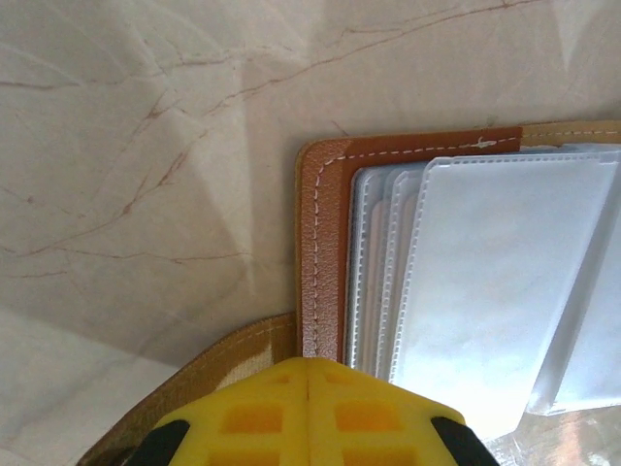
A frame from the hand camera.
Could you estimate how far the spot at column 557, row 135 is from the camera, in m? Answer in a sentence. From where the picture was taken, the spot at column 557, row 135 is about 0.097 m away.
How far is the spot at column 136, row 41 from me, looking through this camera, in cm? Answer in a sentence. Along the camera's viewing axis, the spot at column 136, row 41 is 6.2 cm out.
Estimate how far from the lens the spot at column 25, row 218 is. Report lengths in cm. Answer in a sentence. Looking through the camera, the spot at column 25, row 218 is about 6.6 cm away.
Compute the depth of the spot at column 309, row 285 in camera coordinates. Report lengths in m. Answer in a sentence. Along the camera's viewing axis, the spot at column 309, row 285 is 0.087 m out.
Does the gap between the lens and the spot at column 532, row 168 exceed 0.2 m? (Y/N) N
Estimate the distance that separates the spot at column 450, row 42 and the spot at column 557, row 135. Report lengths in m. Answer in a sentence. The vector from the spot at column 450, row 42 to the spot at column 557, row 135 has a length of 0.041 m.
